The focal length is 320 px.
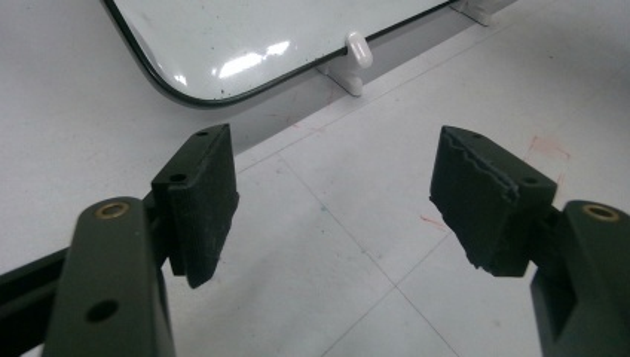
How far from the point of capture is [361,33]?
0.652 feet

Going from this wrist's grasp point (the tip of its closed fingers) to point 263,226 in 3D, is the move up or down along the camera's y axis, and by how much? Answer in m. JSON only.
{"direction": "down", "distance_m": 0.028}

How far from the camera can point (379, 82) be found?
22.8 centimetres

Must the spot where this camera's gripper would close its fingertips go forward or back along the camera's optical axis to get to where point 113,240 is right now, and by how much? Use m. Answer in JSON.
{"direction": "back", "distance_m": 0.041}

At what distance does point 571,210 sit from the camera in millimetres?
71

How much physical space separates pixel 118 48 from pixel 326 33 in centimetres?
13.9

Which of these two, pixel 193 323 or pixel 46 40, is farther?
pixel 46 40

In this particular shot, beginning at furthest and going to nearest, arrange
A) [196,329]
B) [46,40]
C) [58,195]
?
[46,40] → [58,195] → [196,329]

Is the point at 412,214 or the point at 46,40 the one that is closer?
the point at 412,214

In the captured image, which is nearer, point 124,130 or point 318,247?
point 318,247

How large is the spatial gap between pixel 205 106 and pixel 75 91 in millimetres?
96

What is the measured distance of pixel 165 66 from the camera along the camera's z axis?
0.463ft

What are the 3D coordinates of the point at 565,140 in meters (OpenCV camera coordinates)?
(0.173, -0.026, 0.221)

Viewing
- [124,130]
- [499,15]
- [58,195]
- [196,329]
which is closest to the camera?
[196,329]

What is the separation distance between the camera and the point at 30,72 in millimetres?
190

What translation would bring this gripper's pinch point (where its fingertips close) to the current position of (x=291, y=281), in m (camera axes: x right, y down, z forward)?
(-0.015, 0.050, 0.035)

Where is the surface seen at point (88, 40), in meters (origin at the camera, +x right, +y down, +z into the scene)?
(-0.150, -0.091, 0.212)

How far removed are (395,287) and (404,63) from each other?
17.2 centimetres

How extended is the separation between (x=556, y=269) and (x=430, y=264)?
90 mm

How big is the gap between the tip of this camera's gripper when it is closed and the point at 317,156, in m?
0.08

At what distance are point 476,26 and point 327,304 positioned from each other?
0.927 ft

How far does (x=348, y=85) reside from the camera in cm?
21.2

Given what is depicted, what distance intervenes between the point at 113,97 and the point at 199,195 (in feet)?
0.49

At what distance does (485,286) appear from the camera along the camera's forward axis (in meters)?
0.15

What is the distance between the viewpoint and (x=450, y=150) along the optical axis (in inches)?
3.92

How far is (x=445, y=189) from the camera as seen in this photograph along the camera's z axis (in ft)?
0.34

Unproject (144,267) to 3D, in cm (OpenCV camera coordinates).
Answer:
(-3.2, 1.7, 6.0)
